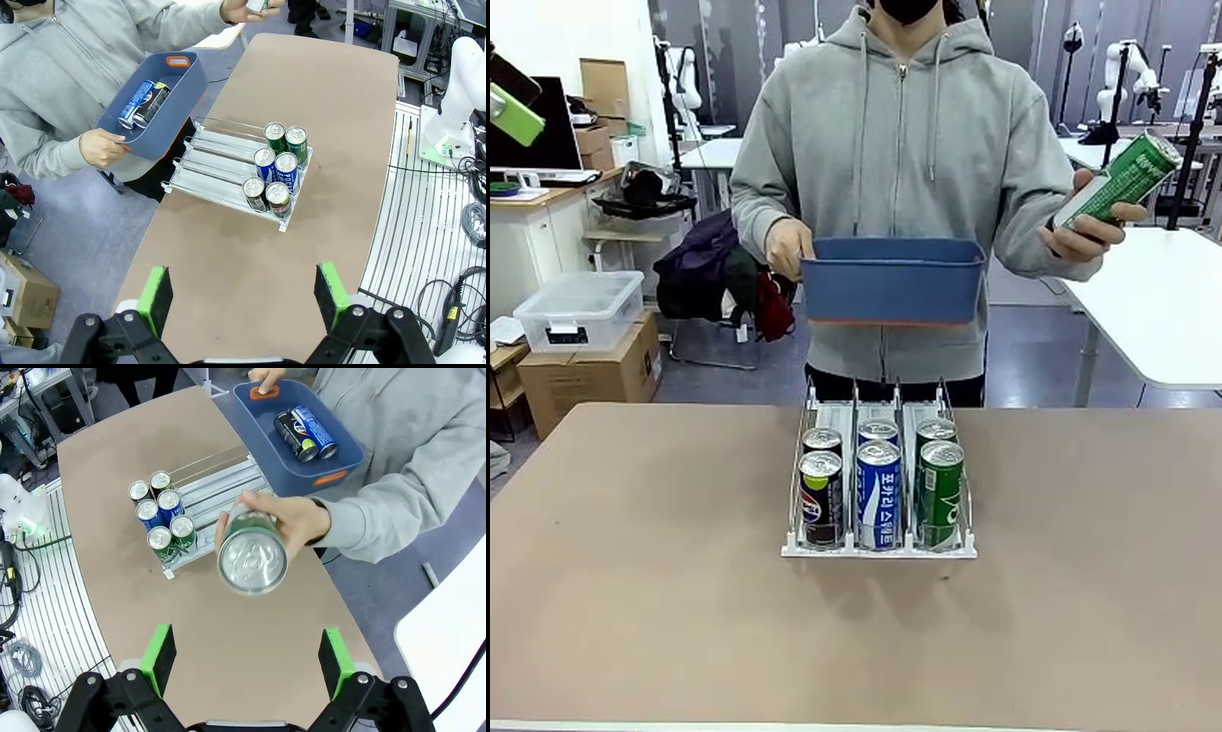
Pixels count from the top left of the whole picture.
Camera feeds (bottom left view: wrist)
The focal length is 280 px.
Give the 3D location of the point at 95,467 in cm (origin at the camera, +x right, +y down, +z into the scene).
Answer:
(-47.2, -28.7, 76.5)

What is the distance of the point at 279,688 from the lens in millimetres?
607

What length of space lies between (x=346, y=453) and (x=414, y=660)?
1.988 ft

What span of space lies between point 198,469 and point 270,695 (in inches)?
25.62

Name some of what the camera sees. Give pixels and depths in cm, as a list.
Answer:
- green can [252, 554]: 19.4 cm

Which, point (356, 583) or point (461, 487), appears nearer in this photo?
point (461, 487)

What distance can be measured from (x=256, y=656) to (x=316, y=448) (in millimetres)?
491

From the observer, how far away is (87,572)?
2.175ft

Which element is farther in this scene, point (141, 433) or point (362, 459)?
point (141, 433)

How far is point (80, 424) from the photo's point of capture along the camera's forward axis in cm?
160.6

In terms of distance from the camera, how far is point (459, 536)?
181.9 cm

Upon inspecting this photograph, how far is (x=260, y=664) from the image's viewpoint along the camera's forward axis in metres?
0.62

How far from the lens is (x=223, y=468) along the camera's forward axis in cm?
78.4

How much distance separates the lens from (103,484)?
2.450 feet

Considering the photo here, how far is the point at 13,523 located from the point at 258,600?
0.88 meters

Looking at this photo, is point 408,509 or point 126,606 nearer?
point 408,509

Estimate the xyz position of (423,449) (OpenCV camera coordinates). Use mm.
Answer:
(324, -191, 387)

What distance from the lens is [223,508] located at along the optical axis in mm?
736
